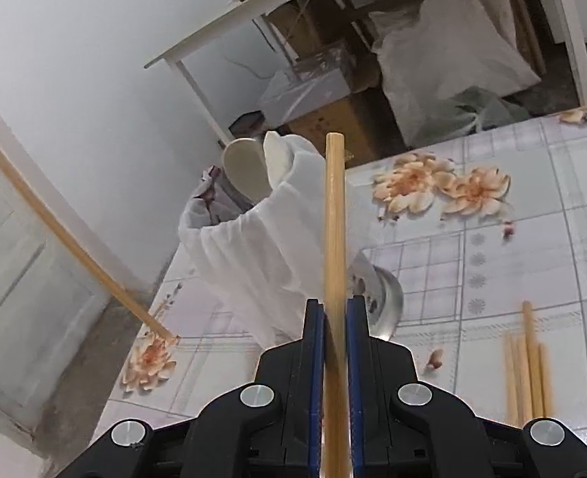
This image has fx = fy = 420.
Is the white pleated holder at x=256, y=240 more remote from the camera than point x=193, y=120?
(1) No
(2) Yes
Answer:
(1)
Tell me the distance between the camera and point x=368, y=288.
(1) 0.69 m
(2) 0.33 m
Answer:
(2)
am i right that point x=356, y=128 is further from camera than point x=180, y=178
(1) No
(2) Yes
Answer:
(1)
